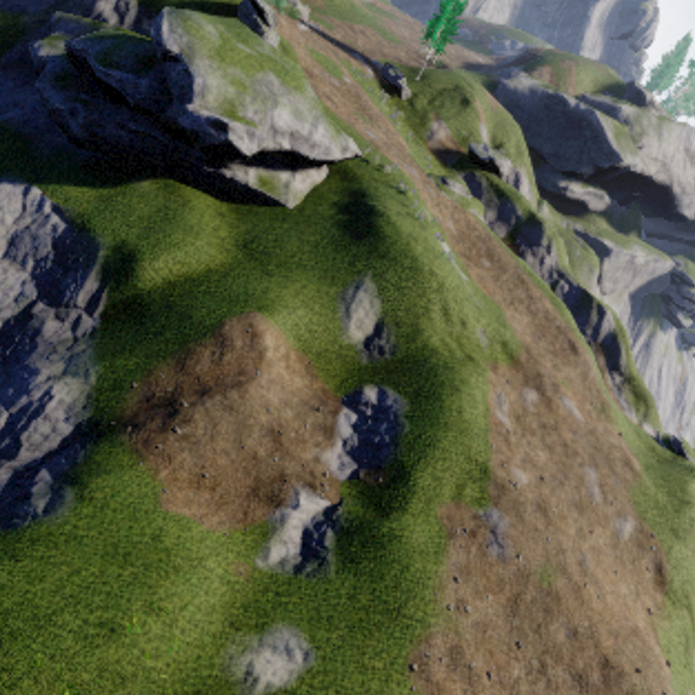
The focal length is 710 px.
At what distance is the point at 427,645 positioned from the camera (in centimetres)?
2276

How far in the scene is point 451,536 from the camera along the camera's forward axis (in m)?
26.8

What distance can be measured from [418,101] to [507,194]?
12283 mm

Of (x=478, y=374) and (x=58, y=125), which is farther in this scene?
(x=58, y=125)

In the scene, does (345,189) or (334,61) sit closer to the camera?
(345,189)

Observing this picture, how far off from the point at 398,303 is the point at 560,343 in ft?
40.7

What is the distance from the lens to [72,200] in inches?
1361

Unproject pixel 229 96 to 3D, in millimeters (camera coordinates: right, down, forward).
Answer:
(-5559, -11929, 35399)

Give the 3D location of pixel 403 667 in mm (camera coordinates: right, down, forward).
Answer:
(1803, 10216, 21877)

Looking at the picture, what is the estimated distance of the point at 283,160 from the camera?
40008 mm

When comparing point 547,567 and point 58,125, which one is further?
point 58,125

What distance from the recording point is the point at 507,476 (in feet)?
99.4

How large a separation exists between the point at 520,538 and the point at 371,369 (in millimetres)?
10582

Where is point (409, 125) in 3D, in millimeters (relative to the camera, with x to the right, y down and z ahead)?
(5328, -18276, 60526)

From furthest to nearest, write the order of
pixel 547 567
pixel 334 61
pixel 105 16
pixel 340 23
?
pixel 340 23 → pixel 334 61 → pixel 105 16 → pixel 547 567

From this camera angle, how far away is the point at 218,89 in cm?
3499

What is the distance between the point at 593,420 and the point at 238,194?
22646mm

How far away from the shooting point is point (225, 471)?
88.8 feet

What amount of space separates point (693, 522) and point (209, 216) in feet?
94.2

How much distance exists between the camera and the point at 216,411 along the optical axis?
28.4m

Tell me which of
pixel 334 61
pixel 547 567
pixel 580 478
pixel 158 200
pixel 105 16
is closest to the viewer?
pixel 547 567

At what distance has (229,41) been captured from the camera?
37556mm

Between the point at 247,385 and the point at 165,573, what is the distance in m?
9.72
